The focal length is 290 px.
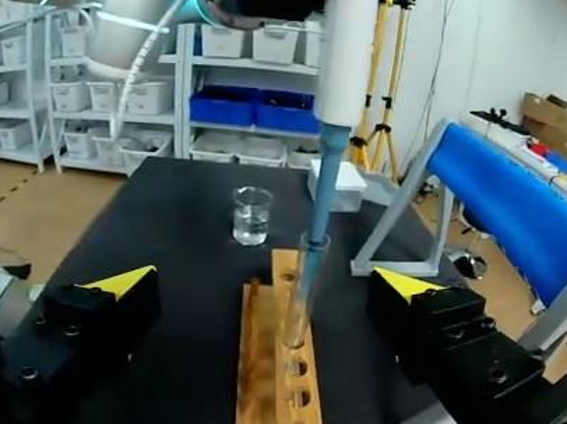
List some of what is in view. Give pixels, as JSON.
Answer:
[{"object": "beaker", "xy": [253, 216]}]

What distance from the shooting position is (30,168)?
1952 millimetres

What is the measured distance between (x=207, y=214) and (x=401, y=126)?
2316 mm

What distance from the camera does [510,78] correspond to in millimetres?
2146

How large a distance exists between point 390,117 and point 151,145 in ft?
6.49

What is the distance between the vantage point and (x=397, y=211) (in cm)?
40.3

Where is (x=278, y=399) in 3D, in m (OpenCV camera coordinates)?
(-0.001, 0.156, 0.207)

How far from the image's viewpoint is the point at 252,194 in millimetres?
501

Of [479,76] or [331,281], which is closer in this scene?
[331,281]

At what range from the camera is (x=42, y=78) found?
1897mm

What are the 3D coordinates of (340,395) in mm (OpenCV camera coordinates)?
(67, 215, 289)

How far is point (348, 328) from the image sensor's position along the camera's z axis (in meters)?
0.38

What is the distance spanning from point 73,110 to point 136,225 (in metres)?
1.93

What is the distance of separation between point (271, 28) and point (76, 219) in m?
1.70

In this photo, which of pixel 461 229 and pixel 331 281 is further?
pixel 461 229

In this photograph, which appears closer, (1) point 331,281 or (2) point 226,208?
(1) point 331,281

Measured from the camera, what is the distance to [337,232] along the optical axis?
570 mm

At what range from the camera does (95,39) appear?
247mm
